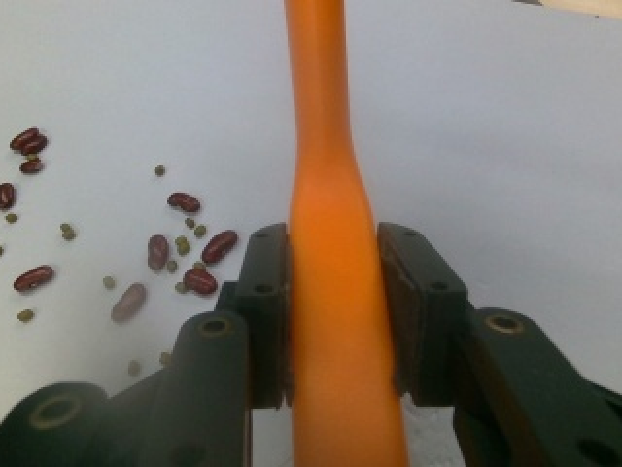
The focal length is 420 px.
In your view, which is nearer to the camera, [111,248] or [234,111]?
[111,248]

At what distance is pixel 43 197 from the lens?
20.0cm

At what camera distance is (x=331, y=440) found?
75mm

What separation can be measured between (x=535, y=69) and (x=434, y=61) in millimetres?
50

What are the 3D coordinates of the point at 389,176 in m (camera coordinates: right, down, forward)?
(0.035, -0.026, 0.193)

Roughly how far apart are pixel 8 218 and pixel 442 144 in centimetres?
20.7

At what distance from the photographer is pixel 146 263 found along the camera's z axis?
0.18 metres

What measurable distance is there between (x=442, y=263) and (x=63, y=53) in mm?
273

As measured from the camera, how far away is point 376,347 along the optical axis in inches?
3.26

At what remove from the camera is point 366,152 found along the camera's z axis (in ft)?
0.66

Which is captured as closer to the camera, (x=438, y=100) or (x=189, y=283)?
(x=189, y=283)

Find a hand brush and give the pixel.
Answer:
[331, 176]

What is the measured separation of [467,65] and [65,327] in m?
0.23

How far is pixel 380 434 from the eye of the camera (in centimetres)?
7.5

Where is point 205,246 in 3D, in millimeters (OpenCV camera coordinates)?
(-46, 5, 181)

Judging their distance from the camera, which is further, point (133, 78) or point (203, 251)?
point (133, 78)

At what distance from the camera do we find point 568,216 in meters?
0.18

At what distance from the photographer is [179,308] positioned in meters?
0.17
